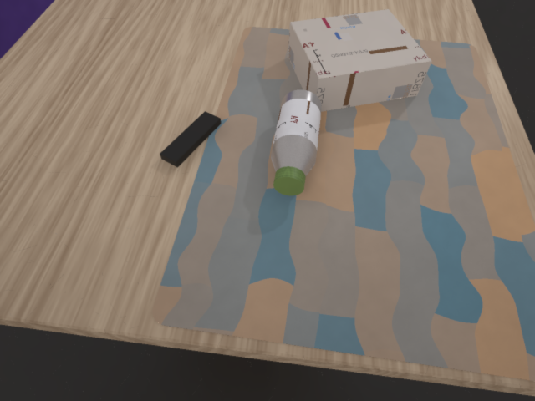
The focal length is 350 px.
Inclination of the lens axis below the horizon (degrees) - 56°
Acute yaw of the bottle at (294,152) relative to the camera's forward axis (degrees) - 9°
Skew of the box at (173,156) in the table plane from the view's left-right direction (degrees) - 58°
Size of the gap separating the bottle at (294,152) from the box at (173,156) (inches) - 3 inches
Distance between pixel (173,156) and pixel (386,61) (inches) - 10 inches
